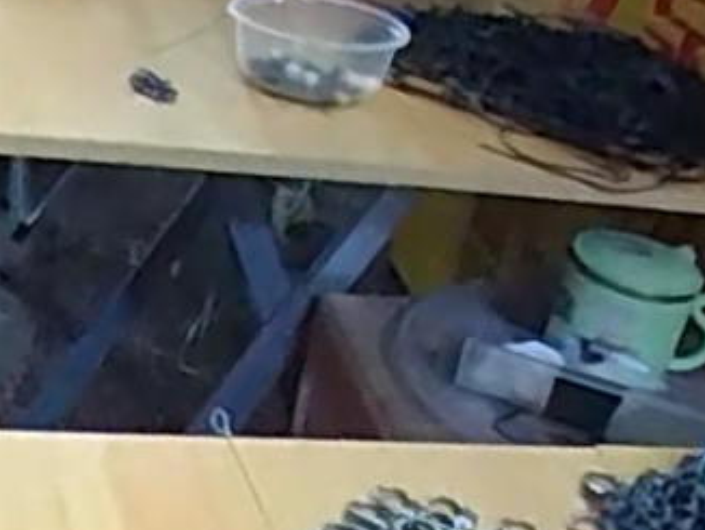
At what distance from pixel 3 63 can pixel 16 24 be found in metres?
0.05

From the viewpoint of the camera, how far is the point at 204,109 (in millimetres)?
759

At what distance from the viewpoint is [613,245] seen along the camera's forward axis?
0.86 m

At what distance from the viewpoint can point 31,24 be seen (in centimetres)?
86.1

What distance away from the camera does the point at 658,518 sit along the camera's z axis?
45.6 centimetres

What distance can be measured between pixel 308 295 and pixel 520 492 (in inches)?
18.64

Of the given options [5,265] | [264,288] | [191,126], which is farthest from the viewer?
[5,265]

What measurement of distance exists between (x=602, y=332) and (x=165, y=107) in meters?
0.30

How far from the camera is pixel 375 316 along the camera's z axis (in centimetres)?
87.3

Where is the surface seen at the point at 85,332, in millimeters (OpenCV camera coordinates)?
(-335, 85, 1620)

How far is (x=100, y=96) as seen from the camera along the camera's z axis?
74.5 centimetres

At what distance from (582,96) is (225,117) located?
9.56 inches

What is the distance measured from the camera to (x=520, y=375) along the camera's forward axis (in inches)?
31.43

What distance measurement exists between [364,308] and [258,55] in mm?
184

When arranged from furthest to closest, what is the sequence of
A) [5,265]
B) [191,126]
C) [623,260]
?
1. [5,265]
2. [623,260]
3. [191,126]

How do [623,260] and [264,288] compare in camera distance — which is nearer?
[623,260]

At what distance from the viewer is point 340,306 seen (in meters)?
0.89

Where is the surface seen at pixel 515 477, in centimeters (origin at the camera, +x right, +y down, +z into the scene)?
(5.9, 7.8, 49.2)

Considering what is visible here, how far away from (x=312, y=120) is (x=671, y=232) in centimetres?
25.1

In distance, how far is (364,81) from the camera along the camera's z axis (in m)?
0.81

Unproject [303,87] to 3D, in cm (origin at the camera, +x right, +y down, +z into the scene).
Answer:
(-3.1, -11.0, 81.2)

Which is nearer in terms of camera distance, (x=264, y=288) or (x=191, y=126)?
(x=191, y=126)
